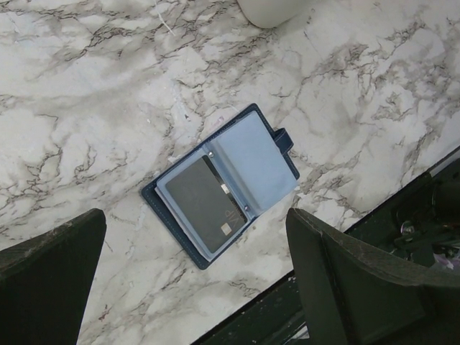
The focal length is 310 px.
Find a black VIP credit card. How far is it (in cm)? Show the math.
Pixel: (197, 188)
Edges: (185, 170), (230, 236)
Size in the image = sqrt((230 - 185)^2 + (236 - 170)^2) = 80 px
Actual size ≈ 8.3 cm
Depth = focal length * actual size / size in the image = 310 * 8.3 / 80 = 32.2 cm
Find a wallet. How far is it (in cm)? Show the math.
Pixel: (235, 175)
Edges: (170, 231), (289, 137)
Size in the image = sqrt((289 - 170)^2 + (231 - 137)^2) = 152 px
Actual size ≈ 16.4 cm
Depth = focal length * actual size / size in the image = 310 * 16.4 / 152 = 33.4 cm
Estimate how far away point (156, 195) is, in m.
0.294
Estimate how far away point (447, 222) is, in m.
0.448
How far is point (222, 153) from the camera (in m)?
0.316
